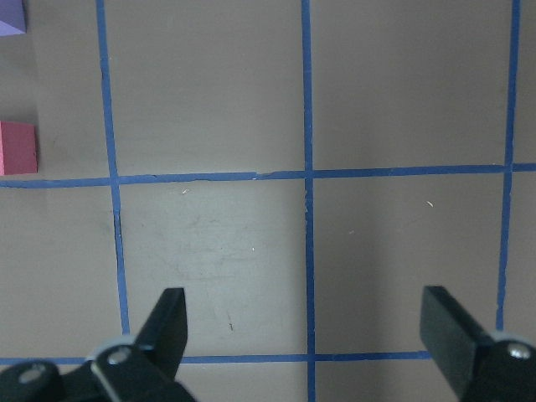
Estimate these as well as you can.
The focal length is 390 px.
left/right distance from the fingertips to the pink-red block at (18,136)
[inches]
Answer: left by 12.5
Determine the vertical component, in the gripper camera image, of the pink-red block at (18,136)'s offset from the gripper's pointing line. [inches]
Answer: up by 2.0
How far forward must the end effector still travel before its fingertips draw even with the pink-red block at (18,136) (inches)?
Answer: 11.9
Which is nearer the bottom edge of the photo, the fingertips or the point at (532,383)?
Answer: the point at (532,383)
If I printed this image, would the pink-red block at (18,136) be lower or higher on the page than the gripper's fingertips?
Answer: higher
